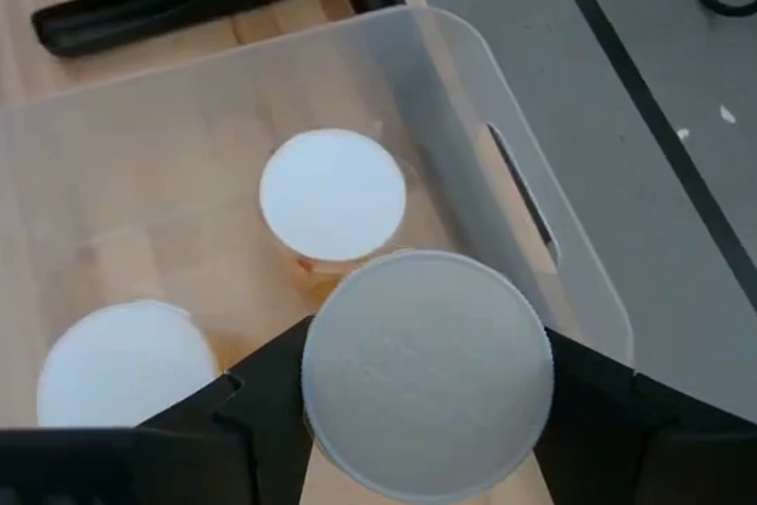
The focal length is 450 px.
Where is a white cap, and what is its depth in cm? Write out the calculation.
Pixel: (332, 187)
Edge pixels: (260, 194), (405, 194)
Size in pixels = 405 - 260 = 145 px
Real size: about 4.5 cm
Depth = focal length * real size / size in pixels = 450 * 4.5 / 145 = 14.0 cm
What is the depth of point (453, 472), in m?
0.080
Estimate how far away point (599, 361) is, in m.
0.080
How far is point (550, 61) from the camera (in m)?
1.290
